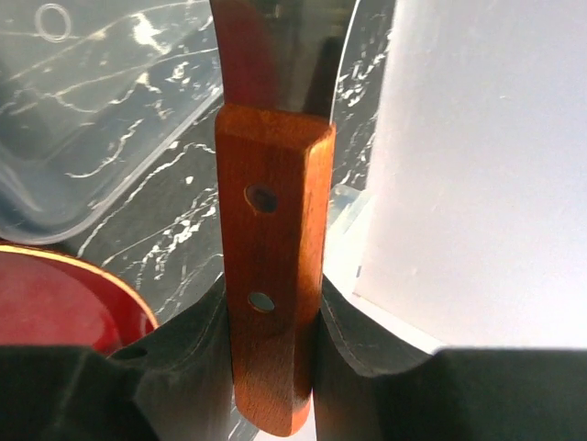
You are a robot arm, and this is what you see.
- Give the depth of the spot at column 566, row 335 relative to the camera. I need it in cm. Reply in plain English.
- The spot at column 566, row 335 is at a depth of 55.7 cm.
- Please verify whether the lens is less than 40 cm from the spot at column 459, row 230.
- No.
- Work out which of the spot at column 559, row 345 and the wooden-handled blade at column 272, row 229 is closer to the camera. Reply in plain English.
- Of the spot at column 559, row 345 and the wooden-handled blade at column 272, row 229, nearest the camera position is the wooden-handled blade at column 272, row 229.
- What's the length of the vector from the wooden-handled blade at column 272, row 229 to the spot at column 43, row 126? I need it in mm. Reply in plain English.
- The segment joining the wooden-handled blade at column 272, row 229 and the spot at column 43, row 126 has a length of 103 mm.
